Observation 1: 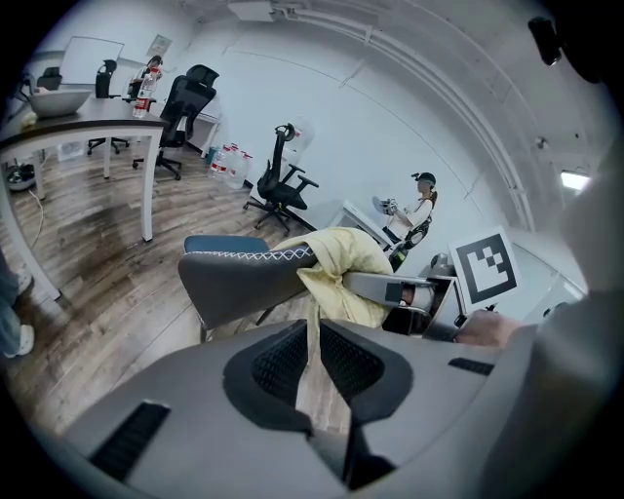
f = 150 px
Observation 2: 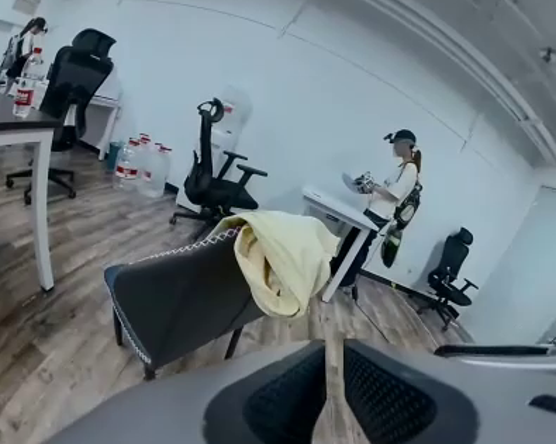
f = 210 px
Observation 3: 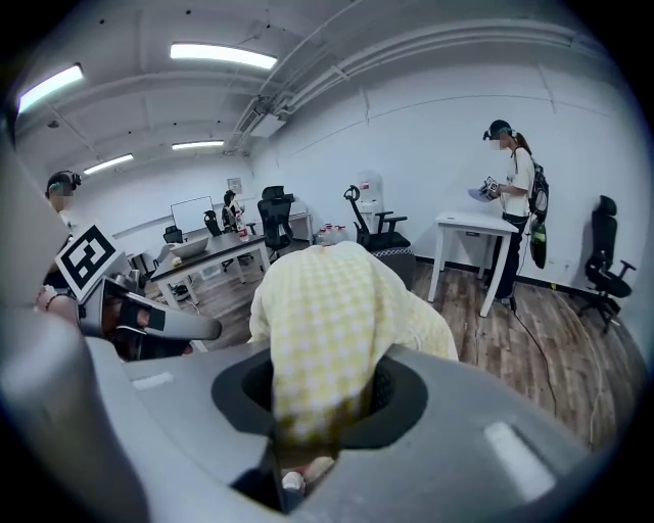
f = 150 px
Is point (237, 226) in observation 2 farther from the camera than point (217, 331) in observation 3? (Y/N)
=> Y
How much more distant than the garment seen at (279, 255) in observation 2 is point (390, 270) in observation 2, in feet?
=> 6.8
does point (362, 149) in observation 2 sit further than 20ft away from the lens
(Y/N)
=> N
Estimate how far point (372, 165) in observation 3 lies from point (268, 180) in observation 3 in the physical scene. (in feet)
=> 10.2
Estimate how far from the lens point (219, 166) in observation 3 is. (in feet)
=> 12.4
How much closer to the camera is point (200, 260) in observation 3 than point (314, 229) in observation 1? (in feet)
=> 4.8
